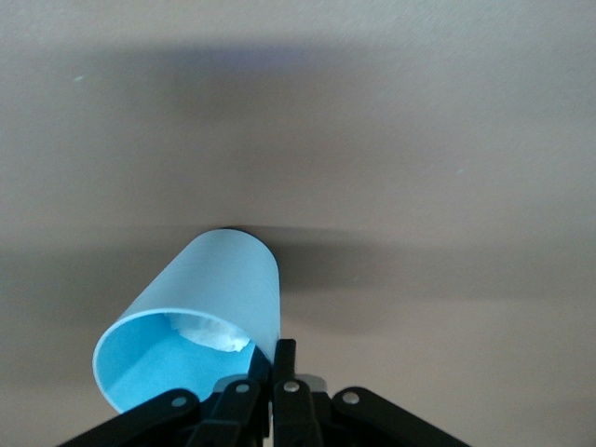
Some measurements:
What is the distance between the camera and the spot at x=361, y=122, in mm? 168
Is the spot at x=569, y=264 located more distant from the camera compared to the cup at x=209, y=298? Yes.
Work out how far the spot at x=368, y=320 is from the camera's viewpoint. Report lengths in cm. 22.4
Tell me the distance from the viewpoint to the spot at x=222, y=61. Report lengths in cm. 15.9
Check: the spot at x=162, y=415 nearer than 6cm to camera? No.
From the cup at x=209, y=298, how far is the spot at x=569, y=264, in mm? 191
